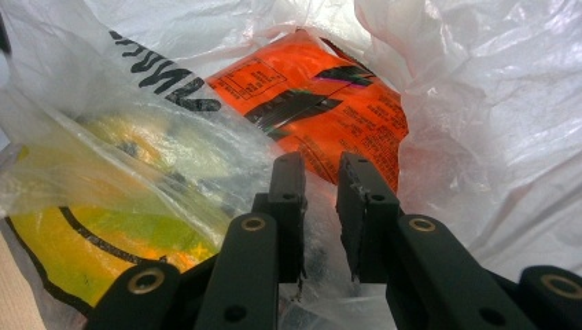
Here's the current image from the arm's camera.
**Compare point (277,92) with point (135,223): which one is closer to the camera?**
point (135,223)

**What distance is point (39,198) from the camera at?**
about 10.7 cm

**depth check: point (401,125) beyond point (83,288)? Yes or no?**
yes

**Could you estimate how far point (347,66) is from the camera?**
about 16.2 cm

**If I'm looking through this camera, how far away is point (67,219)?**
about 10.1 cm

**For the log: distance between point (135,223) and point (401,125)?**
about 11.8 cm

